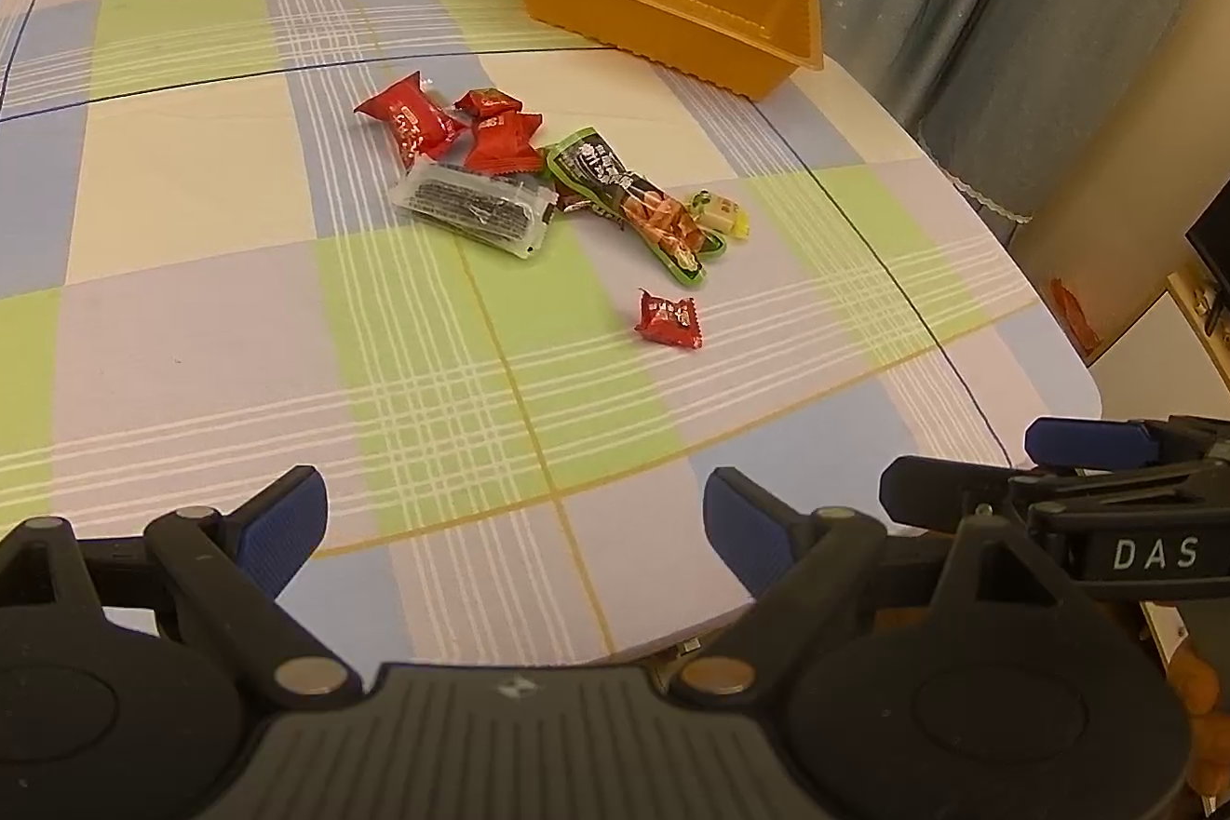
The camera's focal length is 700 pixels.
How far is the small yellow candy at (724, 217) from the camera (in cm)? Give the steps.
Actual size ≈ 4.7 cm
Edges: (683, 201), (749, 228)
Size in the image = √((749 − 683)² + (228 − 201)²) = 71 px
Depth = focal length × actual size / size in the image = 700 × 4.7 / 71 = 46.3 cm
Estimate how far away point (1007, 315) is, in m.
0.441
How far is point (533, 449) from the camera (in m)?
0.318
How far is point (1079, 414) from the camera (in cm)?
39.0
